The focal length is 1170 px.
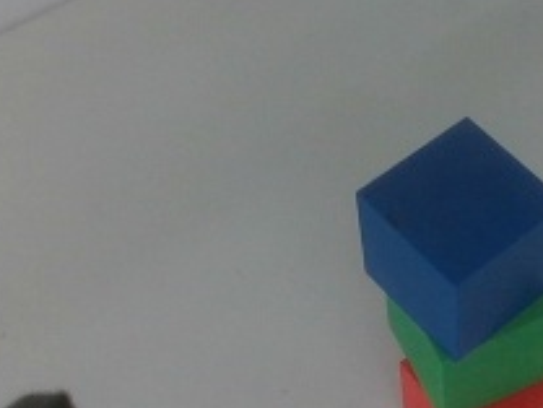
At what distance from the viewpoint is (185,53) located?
0.671m

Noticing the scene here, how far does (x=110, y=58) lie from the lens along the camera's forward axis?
2.226 ft

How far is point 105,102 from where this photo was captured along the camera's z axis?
0.660 meters

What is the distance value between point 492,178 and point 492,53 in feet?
0.885

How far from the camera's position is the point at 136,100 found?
25.87 inches

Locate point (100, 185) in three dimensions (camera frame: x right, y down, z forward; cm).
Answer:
(-8.7, -1.0, 62.4)

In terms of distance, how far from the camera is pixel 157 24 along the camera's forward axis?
69.0cm

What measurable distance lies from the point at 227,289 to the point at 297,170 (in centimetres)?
7.7

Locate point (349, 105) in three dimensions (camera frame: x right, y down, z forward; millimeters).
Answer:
(41, -53, 628)

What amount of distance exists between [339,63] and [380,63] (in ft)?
0.076

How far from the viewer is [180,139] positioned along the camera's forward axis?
63.5 centimetres

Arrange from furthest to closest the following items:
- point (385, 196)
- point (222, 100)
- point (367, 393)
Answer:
point (222, 100)
point (367, 393)
point (385, 196)

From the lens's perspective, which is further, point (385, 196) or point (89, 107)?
point (89, 107)

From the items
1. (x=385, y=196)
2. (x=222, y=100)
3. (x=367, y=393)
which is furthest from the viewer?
(x=222, y=100)

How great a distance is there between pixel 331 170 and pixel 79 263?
0.433 feet

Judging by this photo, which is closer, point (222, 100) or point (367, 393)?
point (367, 393)

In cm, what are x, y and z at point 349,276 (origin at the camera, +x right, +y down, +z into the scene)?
(3.7, 3.5, 56.3)

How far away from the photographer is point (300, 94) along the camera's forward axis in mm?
638

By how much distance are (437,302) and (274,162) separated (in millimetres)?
247

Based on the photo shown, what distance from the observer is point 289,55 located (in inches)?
25.84

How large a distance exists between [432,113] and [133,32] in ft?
0.609

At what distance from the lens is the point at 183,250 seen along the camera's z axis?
1.935 ft

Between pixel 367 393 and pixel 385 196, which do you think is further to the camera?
pixel 367 393
